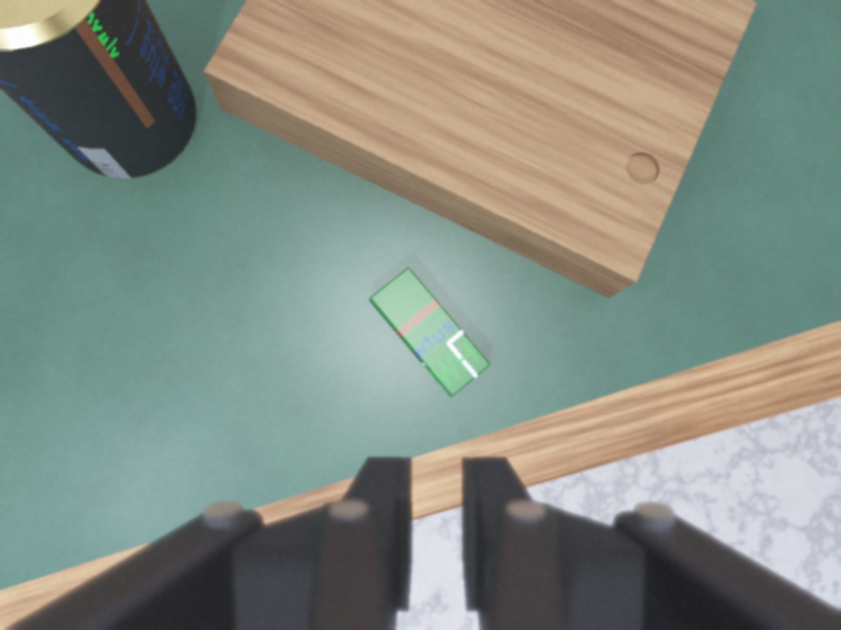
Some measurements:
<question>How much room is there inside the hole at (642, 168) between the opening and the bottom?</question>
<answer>0.4 centimeters</answer>
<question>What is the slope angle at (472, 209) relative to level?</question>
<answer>89°</answer>
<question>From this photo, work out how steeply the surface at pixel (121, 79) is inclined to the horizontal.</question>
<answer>90°</answer>
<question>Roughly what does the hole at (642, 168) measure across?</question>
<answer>1.6 centimeters</answer>
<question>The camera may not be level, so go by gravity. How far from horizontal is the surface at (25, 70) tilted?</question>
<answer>90°</answer>
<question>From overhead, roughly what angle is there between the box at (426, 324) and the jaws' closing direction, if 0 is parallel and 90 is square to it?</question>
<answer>50°</answer>
